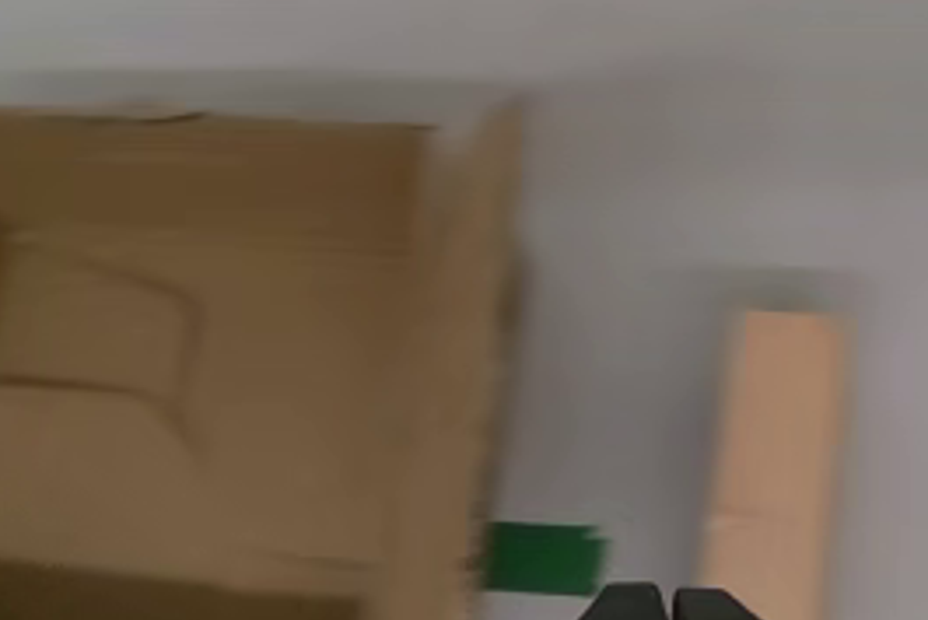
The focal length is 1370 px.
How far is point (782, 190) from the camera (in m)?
0.52
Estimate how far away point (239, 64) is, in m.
0.59
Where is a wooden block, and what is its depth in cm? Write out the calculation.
Position in the image: (768, 544)
Edges: (715, 473), (834, 485)
Apparent size = √((834 - 715)² + (485 - 473)²) = 120 px
Physical size ≈ 3.7 cm
Depth = focal length · physical size / apparent size = 1370 · 3.7 / 120 = 42.2 cm
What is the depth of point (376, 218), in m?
0.52
